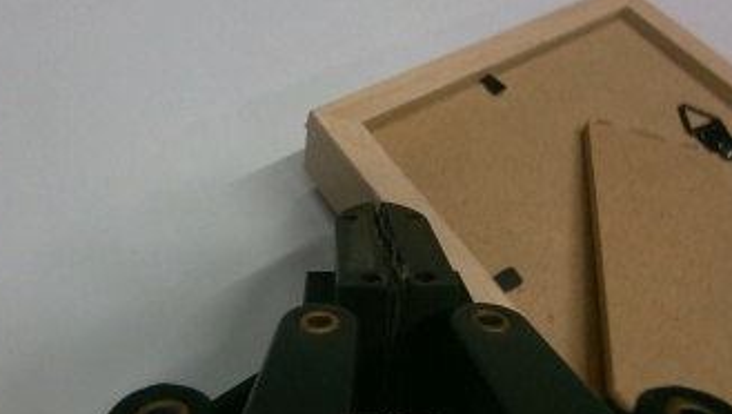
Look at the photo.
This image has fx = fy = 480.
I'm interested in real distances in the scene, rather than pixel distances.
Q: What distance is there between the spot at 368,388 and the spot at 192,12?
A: Just about 152 mm.
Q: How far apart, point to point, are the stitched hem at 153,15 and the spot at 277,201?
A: I can't answer that: there isn't a stitched hem in the photo.
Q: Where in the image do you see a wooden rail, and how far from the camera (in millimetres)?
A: 383,179, 99 mm
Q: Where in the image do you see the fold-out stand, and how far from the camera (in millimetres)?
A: 706,286, 98 mm
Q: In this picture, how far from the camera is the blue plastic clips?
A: I can't find the blue plastic clips in this picture.
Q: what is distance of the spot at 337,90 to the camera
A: Roughly 162 mm from the viewpoint.
